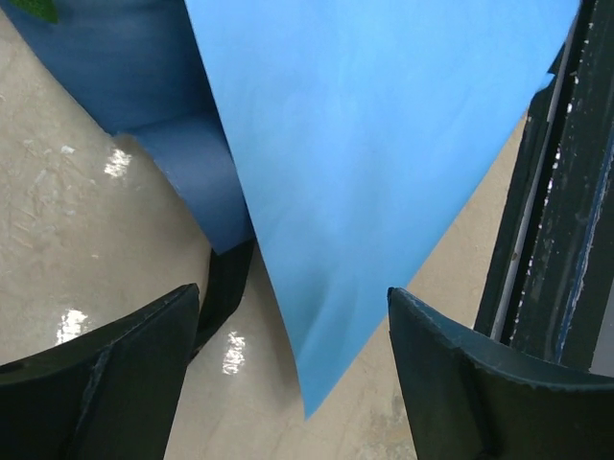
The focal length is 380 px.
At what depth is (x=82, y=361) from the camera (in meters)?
0.075

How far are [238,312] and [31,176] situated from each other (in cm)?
12.4

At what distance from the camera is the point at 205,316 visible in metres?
0.209

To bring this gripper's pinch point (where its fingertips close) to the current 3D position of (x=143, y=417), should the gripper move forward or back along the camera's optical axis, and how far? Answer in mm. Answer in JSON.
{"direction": "back", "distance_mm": 50}

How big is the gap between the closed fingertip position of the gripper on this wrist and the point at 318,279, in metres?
0.039

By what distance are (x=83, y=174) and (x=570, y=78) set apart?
0.367 m

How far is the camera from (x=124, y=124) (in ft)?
0.606

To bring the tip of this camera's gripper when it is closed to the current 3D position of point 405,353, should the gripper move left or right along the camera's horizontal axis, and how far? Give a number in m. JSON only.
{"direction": "right", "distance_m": 0.038}

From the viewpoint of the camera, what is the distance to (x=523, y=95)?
0.740ft

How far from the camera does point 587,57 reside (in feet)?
1.023

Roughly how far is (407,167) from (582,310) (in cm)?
25.9

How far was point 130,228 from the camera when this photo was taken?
19.3 cm

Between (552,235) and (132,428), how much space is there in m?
0.337

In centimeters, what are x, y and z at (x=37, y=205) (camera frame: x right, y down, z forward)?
(-13.2, -1.3, 17.7)

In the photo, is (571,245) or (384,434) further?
(571,245)

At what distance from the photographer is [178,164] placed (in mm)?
143

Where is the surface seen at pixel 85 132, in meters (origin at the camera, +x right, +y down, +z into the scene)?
(-0.111, -0.049, 0.181)

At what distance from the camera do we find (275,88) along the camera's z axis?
0.155 meters

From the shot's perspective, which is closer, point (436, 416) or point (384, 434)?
point (436, 416)

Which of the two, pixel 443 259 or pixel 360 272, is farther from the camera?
pixel 443 259

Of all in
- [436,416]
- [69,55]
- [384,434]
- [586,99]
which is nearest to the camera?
[436,416]

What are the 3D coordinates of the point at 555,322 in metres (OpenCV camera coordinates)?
(0.213, 0.078, 0.324)

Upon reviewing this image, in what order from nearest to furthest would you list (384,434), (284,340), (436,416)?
(436,416) < (284,340) < (384,434)

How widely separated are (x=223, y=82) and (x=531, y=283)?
0.959ft

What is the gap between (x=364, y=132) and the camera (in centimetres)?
18.0

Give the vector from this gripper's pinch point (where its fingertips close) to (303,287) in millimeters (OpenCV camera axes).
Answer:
(4, 2, 34)

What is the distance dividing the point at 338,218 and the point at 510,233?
7.48 inches
